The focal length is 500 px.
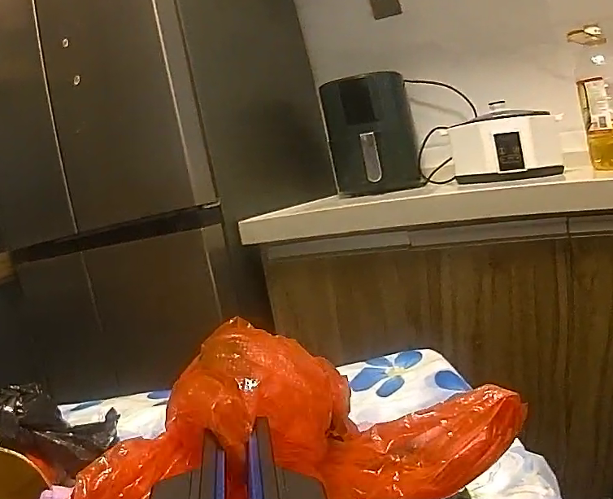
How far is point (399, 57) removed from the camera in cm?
137.4

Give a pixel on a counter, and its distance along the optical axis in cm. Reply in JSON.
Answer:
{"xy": [481, 197], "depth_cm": 81.9}

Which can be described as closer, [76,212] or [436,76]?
[76,212]

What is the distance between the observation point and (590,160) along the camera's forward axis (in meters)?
1.074

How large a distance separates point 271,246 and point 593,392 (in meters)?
0.701

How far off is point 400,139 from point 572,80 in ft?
1.751

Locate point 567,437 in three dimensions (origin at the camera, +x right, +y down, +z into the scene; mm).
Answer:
(516, 337, 830)

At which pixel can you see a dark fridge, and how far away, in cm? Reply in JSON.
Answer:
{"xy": [116, 107], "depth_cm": 95.8}

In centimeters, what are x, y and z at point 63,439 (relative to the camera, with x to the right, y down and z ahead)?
(-17.9, 14.0, 32.4)

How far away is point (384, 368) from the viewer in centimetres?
55.5

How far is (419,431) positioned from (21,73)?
1285 millimetres

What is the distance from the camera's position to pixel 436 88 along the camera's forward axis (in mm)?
1335

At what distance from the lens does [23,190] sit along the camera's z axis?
45.38 inches

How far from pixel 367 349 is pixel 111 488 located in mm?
893

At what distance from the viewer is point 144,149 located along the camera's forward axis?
0.950 m

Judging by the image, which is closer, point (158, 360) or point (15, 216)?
point (158, 360)

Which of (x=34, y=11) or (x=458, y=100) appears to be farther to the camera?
(x=458, y=100)

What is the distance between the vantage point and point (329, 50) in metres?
1.455

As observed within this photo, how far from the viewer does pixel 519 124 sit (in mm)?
998

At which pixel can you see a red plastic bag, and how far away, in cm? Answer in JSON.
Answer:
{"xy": [279, 400], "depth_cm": 13.7}
